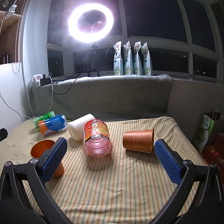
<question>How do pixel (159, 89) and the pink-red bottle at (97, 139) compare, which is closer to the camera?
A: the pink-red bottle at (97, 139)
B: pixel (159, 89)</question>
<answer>A</answer>
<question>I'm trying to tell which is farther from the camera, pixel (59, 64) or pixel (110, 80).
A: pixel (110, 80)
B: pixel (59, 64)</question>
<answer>B</answer>
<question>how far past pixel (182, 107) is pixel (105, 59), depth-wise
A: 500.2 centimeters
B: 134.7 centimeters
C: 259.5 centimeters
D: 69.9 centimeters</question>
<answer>D</answer>
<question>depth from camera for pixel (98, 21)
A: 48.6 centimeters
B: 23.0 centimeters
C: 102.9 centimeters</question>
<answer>A</answer>
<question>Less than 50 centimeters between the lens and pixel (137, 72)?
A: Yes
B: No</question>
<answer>B</answer>
